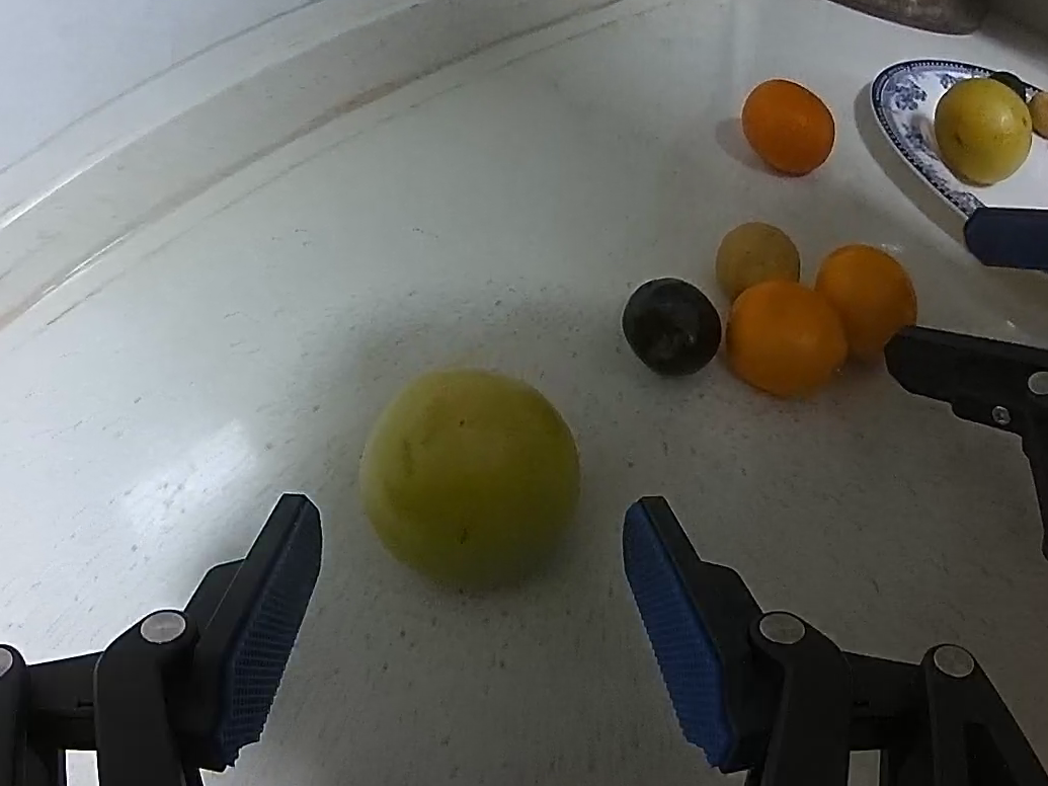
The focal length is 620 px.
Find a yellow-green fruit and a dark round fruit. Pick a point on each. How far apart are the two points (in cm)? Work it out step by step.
Yellow-green fruit: at (470, 463), depth ≈ 11.6 cm
Dark round fruit: at (672, 325), depth ≈ 15.8 cm
Difference in the image plane ≈ 6.0 cm
Depth difference = 15.8 - 11.6 = 4.2 cm
Total distance = sqrt(difference in the image plane^2 + depth difference^2) = sqrt(6.0^2 + 4.2^2) = 7.3 cm
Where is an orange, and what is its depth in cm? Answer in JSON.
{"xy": [785, 120], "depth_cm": 20.7}
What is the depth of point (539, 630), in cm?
13.1
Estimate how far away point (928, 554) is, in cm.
12.1
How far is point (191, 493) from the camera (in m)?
0.17
